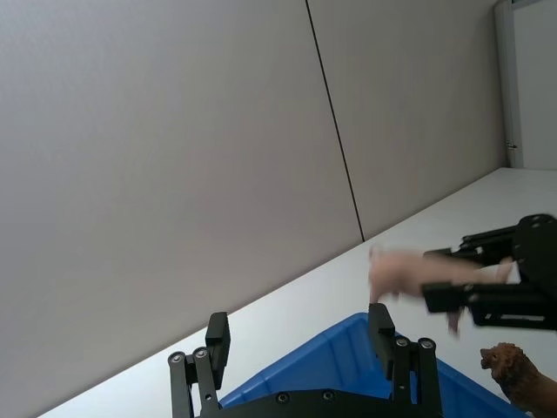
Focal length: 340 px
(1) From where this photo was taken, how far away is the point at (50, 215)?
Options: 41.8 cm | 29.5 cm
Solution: 41.8 cm
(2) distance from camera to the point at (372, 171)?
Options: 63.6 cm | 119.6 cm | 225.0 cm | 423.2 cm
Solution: 63.6 cm
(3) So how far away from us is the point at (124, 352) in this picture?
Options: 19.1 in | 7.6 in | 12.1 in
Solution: 19.1 in
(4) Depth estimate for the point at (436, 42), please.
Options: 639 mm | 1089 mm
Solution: 639 mm
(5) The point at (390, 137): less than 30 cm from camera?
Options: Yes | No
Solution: No
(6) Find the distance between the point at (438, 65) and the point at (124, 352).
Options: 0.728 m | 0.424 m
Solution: 0.728 m
